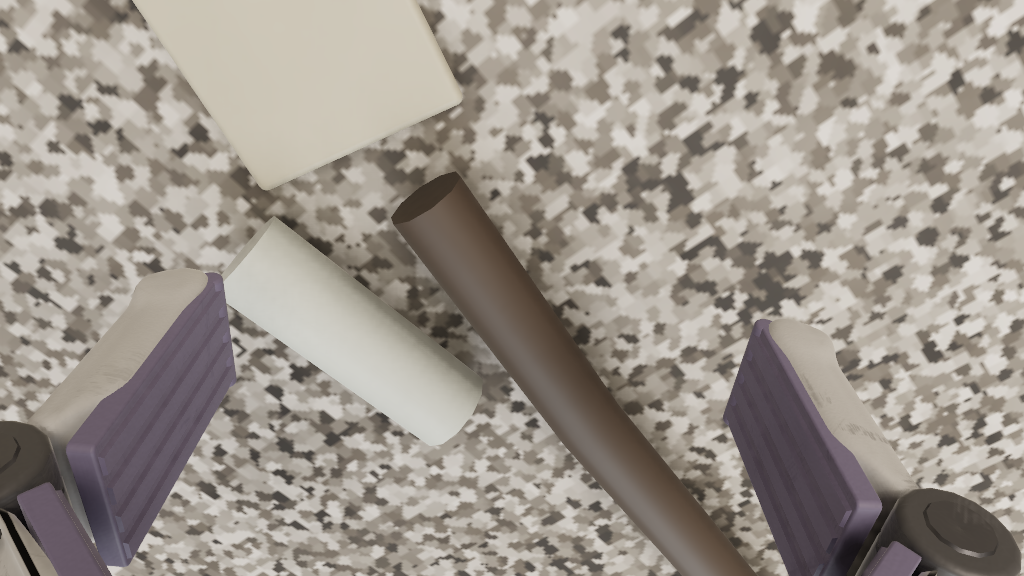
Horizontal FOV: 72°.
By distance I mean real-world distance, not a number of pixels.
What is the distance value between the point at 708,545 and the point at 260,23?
19.2 centimetres

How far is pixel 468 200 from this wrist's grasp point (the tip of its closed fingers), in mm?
43

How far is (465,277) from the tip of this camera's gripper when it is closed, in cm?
3.5

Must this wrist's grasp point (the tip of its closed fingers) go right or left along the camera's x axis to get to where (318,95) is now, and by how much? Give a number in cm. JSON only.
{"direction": "left", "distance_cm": 3.9}

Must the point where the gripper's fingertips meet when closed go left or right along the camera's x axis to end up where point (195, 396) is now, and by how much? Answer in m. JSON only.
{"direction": "left", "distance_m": 0.048}

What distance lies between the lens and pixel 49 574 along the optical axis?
0.246 ft

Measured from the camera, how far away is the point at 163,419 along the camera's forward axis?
0.107m

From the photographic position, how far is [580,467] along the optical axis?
0.229m

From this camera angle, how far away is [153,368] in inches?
4.09

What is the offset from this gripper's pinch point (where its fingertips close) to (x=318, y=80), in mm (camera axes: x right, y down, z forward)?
(-39, -57, 22)

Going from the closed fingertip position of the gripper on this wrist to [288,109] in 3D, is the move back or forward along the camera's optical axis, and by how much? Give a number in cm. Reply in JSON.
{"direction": "forward", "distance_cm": 2.6}

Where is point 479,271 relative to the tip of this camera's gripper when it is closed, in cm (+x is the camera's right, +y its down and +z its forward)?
(-0.3, -1.5, 3.1)

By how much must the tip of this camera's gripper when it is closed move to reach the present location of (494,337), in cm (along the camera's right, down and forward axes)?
(0.0, 0.1, 4.1)

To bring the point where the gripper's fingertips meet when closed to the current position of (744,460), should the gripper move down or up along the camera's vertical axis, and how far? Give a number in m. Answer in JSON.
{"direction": "down", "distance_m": 0.021}

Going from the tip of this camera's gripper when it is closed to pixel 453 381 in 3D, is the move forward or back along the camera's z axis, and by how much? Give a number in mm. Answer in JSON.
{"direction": "forward", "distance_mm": 52}

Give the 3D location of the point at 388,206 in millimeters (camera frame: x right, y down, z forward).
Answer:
(-31, -21, 180)

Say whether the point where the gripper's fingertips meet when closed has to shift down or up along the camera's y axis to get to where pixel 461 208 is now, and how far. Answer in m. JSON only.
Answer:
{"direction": "up", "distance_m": 0.029}

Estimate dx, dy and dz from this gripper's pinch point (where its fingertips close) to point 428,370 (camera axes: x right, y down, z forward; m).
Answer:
(-0.017, 0.010, 0.048)
